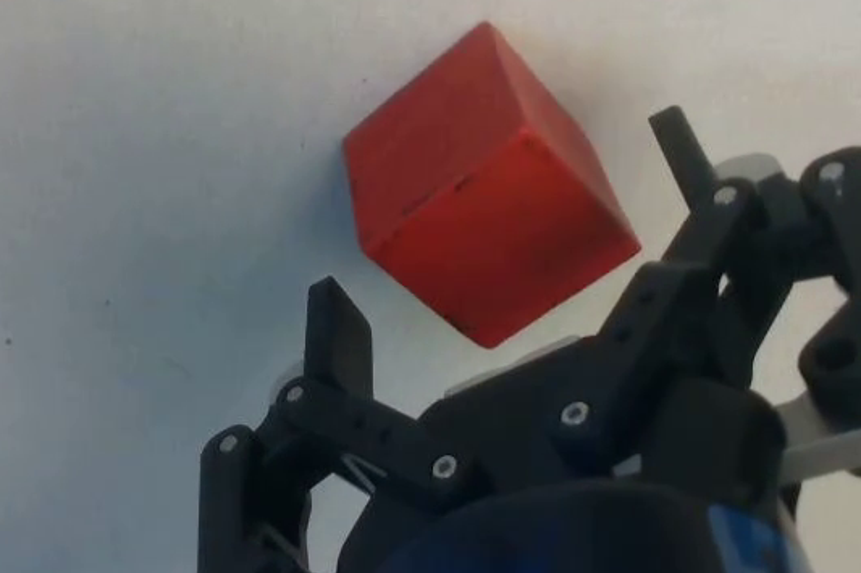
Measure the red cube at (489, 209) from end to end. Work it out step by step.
Actual size: about 6.9 cm
Edges: (393, 95), (564, 299)
Apparent size = sqrt((564 - 393)^2 + (299 - 95)^2) = 266 px
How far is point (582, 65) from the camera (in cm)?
25.7
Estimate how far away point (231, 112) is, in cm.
25.5
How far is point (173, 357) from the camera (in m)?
0.313
